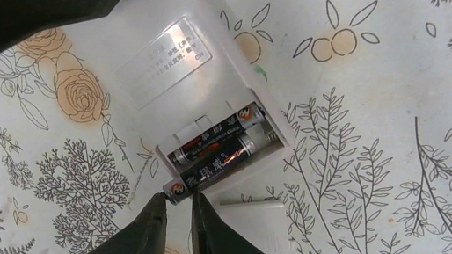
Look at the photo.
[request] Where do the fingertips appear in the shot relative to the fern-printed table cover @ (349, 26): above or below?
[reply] The fingertips appear below the fern-printed table cover @ (349, 26) in the shot.
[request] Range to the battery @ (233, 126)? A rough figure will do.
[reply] The camera is 14cm from the battery @ (233, 126).
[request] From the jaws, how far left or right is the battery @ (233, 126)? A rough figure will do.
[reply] My estimate is 2cm right.
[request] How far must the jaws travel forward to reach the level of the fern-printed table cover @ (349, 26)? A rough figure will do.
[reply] Looks like 4cm.
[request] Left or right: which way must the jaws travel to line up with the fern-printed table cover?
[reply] Right for the fern-printed table cover.
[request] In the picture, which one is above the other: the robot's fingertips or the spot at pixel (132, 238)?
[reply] The robot's fingertips appear above the spot at pixel (132, 238) in the picture.
